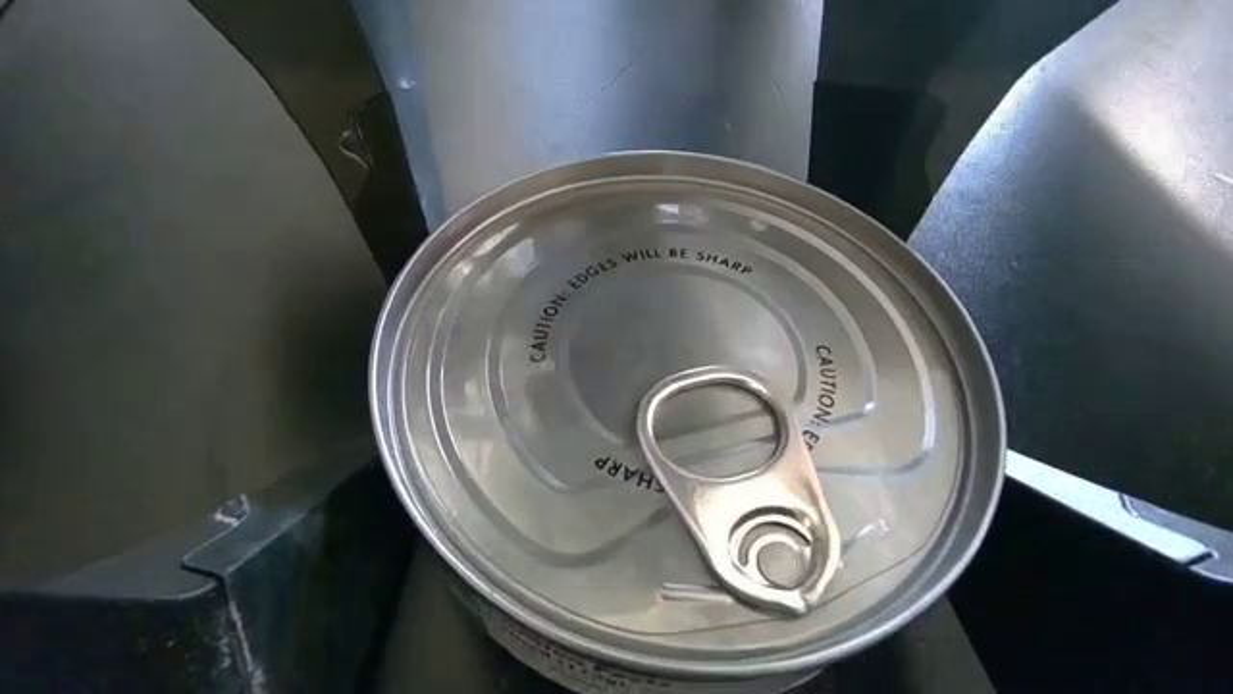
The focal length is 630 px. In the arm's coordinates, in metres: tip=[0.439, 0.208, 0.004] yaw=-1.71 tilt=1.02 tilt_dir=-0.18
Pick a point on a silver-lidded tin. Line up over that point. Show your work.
Silver-lidded tin: pixel (648, 266)
Spot straight below the gripper: (675, 454)
Offset right in the picture ≈ -0.007 m
Offset up in the picture ≈ 0.020 m
Picture right, in the arm's axes = (cos(yaw), sin(yaw)) = (cos(-1.71), sin(-1.71)) = (-0.139, -0.990)
Picture up, in the arm's axes = (-sin(yaw), cos(yaw)) = (0.990, -0.139)
Move = offset right · picture right + offset up · picture up = -0.007 · (-0.139, -0.990) + 0.020 · (0.990, -0.139) = (0.021, 0.004) m
New position = tip + move = (0.439, 0.208) + (0.021, 0.004) = (0.460, 0.212) m
Length of the move = √(0.021² + 0.004²) = 0.021 m
Lined up before moving (within 0.02 m)? 0.021 ≥ 0.02, so no
